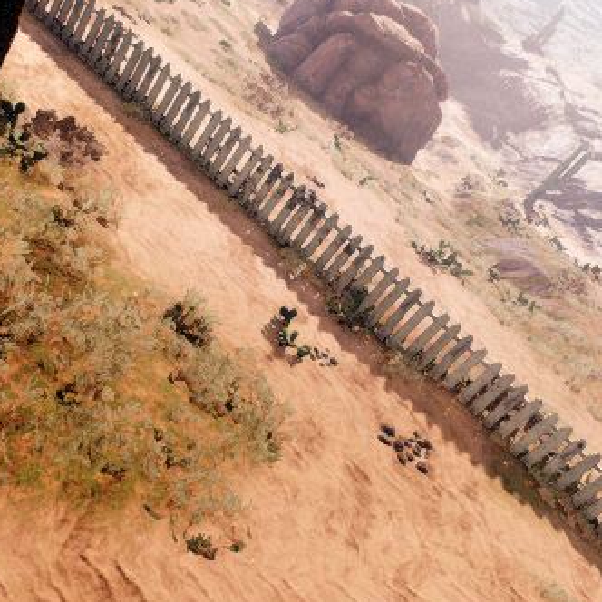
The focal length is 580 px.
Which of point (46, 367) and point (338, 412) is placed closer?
point (46, 367)

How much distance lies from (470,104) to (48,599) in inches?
2124

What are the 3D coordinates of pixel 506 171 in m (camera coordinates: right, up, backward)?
(15.75, 9.98, -45.92)

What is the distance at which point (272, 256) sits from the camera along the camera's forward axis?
9105 mm

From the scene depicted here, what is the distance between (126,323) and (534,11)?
81.3 metres

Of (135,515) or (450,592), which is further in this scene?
(450,592)

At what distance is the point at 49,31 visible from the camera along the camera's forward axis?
10.6 metres

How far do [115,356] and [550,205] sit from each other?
40.7 meters

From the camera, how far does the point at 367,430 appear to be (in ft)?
23.0

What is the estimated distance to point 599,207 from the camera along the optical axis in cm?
4053

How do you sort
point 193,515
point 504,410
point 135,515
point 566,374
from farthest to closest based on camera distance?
point 566,374
point 504,410
point 193,515
point 135,515

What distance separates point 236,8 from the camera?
2902 centimetres

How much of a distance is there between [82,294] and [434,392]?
17.5 ft

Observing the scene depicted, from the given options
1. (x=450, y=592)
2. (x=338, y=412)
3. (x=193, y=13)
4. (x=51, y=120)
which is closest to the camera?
(x=450, y=592)

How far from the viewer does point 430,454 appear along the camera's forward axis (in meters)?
7.43

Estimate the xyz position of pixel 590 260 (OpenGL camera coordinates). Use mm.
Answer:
(17275, 2427, -36010)

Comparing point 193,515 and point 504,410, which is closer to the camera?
point 193,515

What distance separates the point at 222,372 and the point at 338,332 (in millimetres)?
3019

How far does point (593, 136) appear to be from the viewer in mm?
50123

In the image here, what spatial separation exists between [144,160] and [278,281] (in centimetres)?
284

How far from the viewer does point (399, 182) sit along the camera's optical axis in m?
22.2

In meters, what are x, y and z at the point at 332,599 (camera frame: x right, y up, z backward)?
(0.24, -2.40, -4.66)

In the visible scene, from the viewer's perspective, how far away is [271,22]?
35714mm
